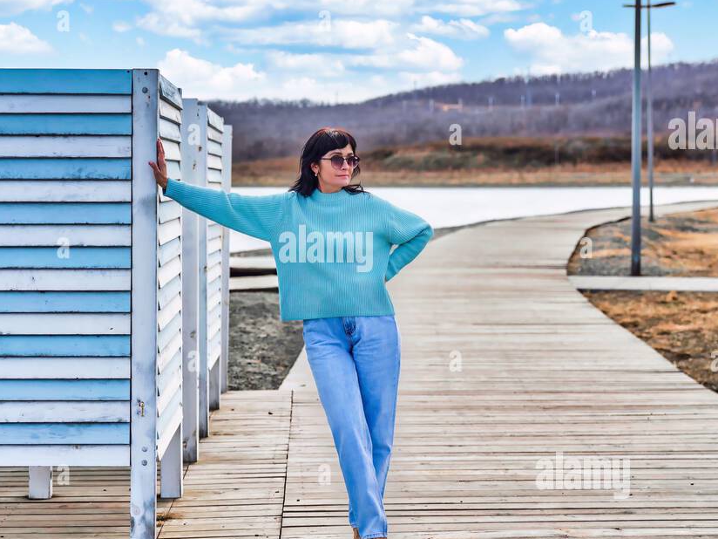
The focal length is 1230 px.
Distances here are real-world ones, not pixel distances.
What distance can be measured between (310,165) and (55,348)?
4.41ft

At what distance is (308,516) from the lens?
5.88 metres

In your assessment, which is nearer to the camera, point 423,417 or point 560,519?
point 560,519

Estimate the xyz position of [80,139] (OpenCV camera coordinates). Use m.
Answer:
(-1.15, -0.54, 5.06)

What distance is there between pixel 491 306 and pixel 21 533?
1025 centimetres

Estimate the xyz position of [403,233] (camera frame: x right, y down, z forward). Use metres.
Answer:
(0.18, -0.15, 5.01)

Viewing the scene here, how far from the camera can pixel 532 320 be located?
1396cm

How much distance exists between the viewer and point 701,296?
19177 mm

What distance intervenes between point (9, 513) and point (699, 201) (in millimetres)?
59373

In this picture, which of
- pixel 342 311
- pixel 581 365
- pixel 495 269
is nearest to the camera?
pixel 342 311

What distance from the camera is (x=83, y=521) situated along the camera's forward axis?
598cm

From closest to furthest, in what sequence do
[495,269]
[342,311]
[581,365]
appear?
[342,311]
[581,365]
[495,269]

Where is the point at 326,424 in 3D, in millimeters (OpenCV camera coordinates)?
(-219, 1038, 8224)

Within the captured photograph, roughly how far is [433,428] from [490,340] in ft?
14.5

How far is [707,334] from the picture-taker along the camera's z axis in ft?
49.6

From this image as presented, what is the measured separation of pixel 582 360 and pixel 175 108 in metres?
5.98

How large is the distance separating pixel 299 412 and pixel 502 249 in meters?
18.1

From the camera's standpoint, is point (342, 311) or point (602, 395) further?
point (602, 395)

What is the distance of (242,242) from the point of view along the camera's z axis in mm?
33879

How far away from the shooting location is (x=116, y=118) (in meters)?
5.06

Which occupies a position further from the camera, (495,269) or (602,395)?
(495,269)

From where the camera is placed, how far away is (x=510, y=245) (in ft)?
90.4

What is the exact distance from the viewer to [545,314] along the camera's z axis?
14.6m
